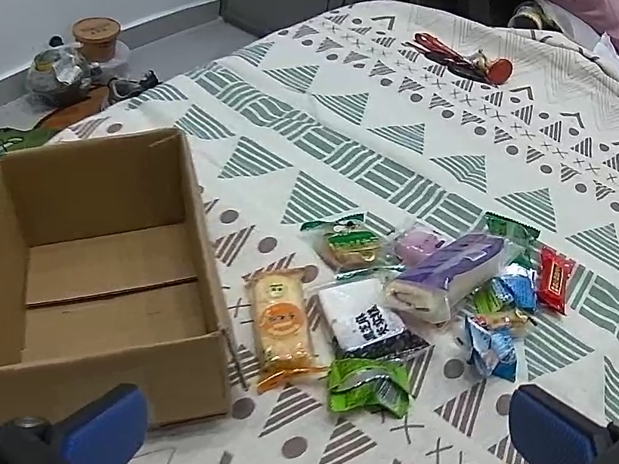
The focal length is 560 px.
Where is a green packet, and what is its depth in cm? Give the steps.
Pixel: (358, 383)
Edges: (328, 383), (409, 390)
Span in the image = √((409 − 328)² + (390 − 383)²) = 81 px
True span ≈ 5.5 cm
Depth = focal length × true span / span in the image = 560 × 5.5 / 81 = 38.0 cm
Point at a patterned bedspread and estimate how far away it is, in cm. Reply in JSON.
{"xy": [325, 117], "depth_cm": 63.6}
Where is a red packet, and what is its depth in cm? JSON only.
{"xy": [555, 267], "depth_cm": 47.8}
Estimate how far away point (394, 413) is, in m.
0.371
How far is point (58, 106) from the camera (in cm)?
134.8
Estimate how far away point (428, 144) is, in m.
0.619
